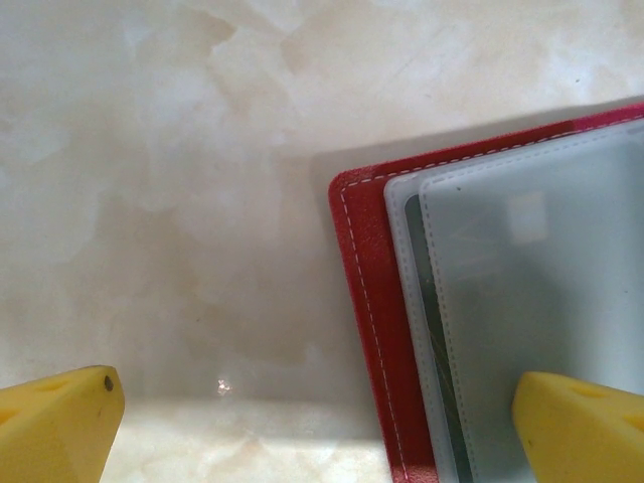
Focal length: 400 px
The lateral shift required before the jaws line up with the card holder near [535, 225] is 47 mm right.
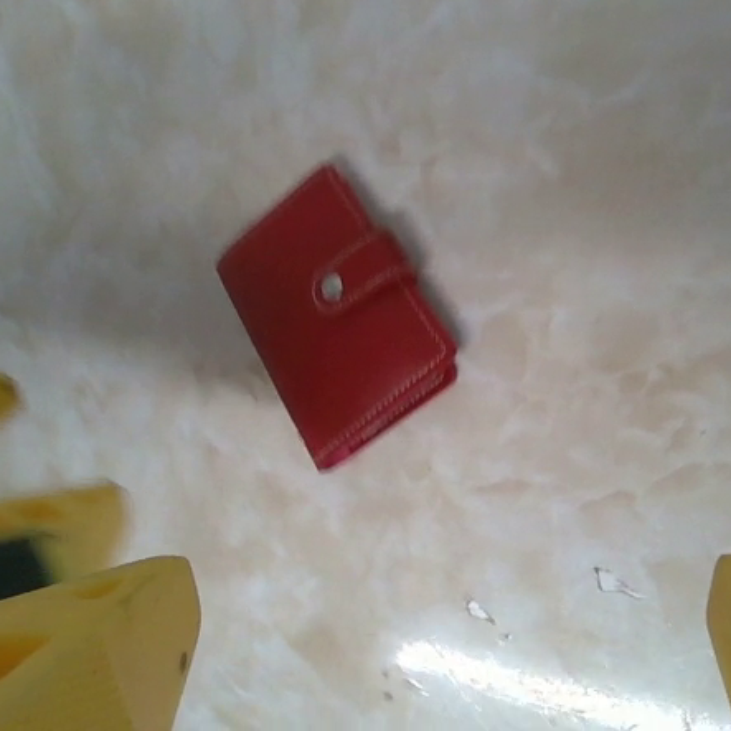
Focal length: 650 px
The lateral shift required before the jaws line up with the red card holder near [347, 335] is 40 mm left.
